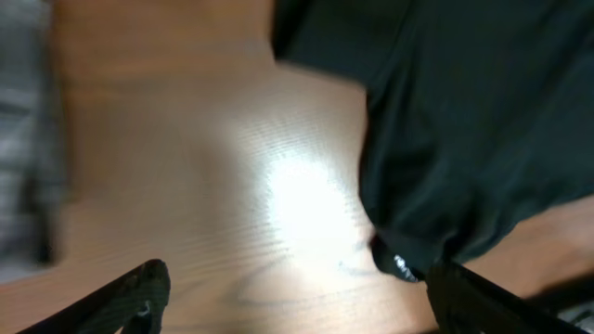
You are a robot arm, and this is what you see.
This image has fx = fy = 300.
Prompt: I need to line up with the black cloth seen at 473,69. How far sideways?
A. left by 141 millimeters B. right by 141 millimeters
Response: B.

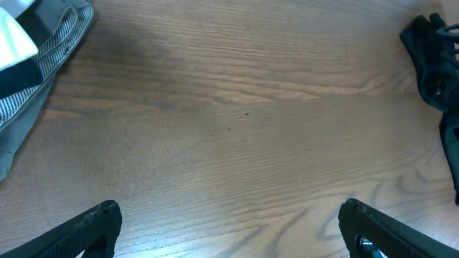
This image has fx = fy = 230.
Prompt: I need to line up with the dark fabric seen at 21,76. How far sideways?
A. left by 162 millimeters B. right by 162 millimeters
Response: A.

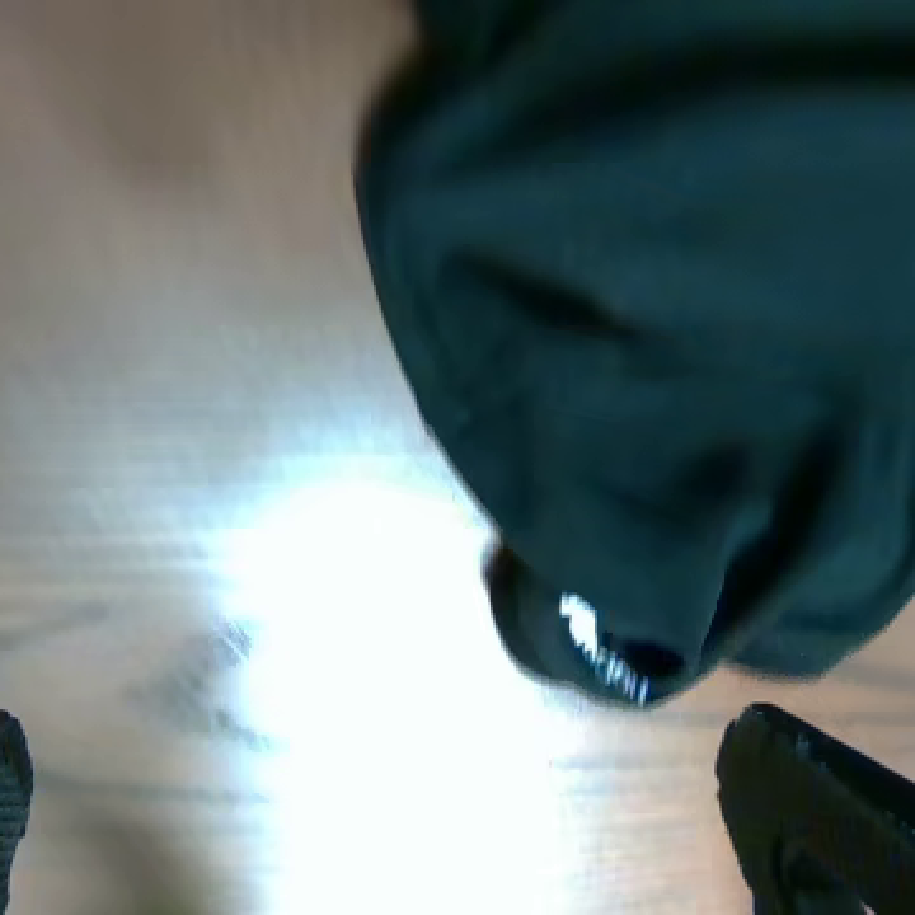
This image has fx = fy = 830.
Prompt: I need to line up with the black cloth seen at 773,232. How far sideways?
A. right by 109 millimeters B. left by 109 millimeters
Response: A.

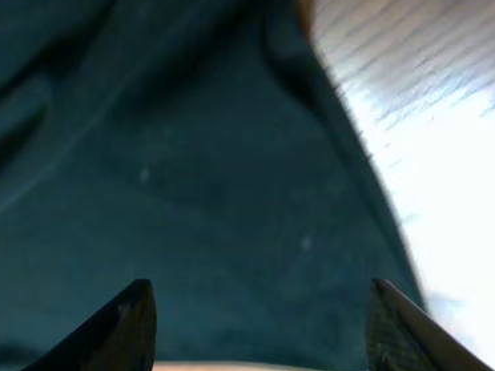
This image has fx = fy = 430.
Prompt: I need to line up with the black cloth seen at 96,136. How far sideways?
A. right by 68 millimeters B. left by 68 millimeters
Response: B.

